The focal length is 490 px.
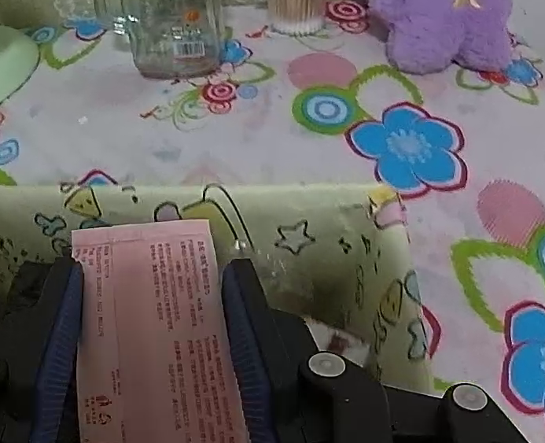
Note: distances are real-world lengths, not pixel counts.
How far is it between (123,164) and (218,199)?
175 mm

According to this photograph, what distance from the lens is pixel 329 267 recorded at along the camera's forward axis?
0.580ft

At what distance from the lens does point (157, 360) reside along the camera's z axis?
0.379 ft

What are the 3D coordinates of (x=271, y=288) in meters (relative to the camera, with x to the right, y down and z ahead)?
(0.000, 0.025, 0.181)

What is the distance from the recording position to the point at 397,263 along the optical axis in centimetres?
14.1

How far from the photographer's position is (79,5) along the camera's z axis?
45.1cm

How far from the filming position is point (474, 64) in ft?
1.219

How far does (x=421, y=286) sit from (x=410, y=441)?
0.177 m

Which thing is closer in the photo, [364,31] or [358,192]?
[358,192]

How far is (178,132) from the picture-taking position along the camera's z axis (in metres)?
0.330

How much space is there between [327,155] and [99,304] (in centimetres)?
22.1

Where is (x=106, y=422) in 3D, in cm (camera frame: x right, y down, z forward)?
(-3.8, 5.0, 10.7)

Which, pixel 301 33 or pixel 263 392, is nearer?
pixel 263 392

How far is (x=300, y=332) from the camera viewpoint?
0.099 metres

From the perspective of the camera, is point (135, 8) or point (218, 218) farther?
point (135, 8)

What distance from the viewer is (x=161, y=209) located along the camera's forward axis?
0.157 meters

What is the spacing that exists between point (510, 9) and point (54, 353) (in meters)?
0.429
